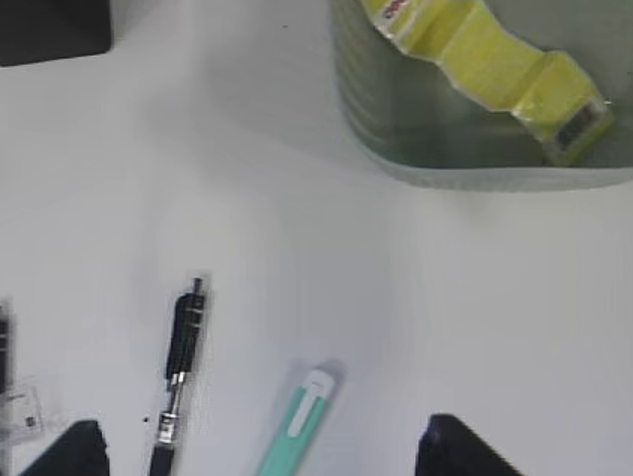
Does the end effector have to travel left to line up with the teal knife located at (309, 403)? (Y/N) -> N.
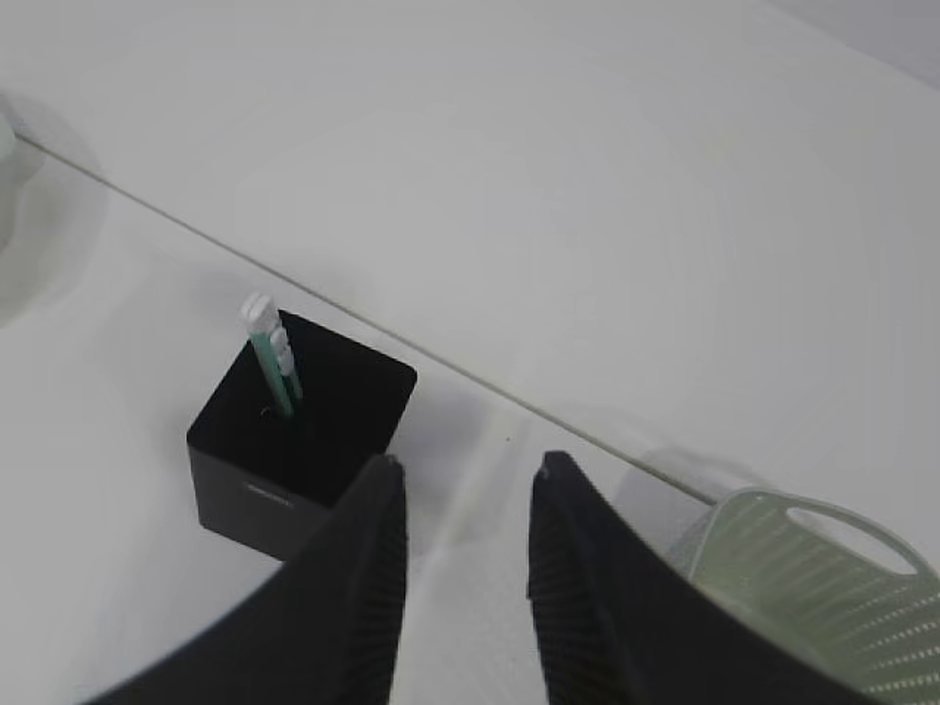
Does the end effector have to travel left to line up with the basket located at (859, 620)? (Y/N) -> N.
